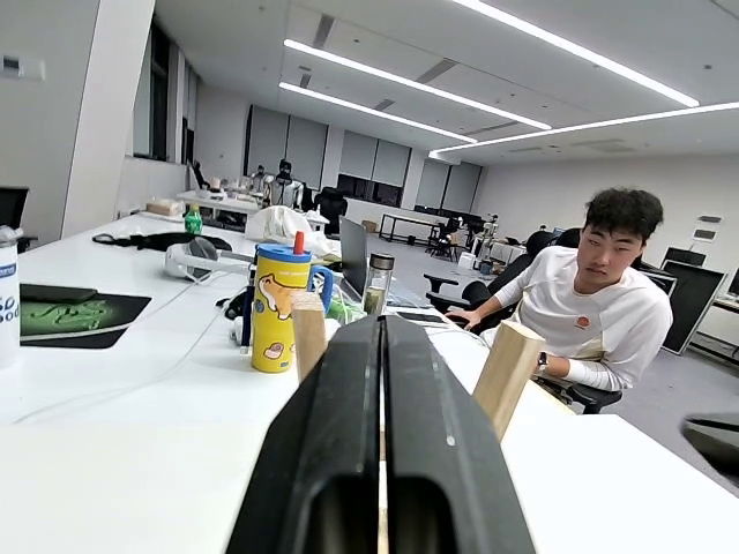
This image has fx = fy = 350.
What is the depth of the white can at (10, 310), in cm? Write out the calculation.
Real size ≈ 15.8 cm
Opposite edges: (10, 242), (10, 366)
Size in the image = 366 - 242 = 124 px
Distance from the camera = focal length × real size / size in the image = 350 × 15.8 / 124 = 44.6 cm
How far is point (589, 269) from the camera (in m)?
1.031
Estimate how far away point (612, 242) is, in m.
0.960
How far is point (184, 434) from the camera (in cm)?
39.3
